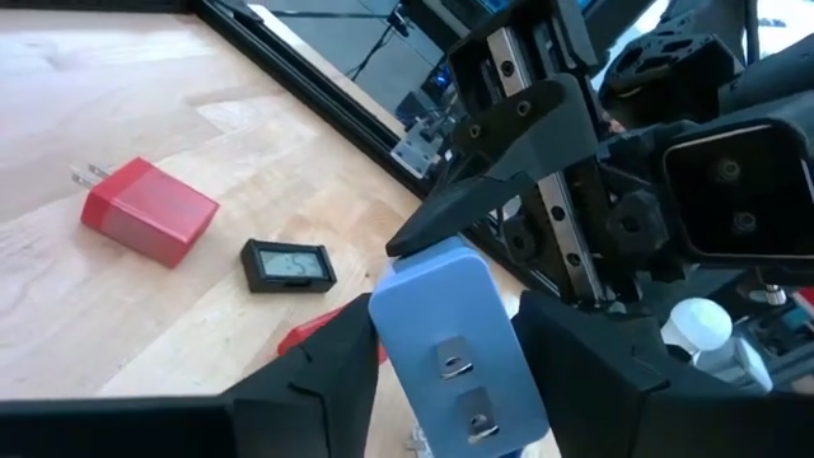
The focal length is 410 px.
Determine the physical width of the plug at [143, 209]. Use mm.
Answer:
Maybe 49 mm.
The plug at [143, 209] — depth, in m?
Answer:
Estimated at 0.231 m.
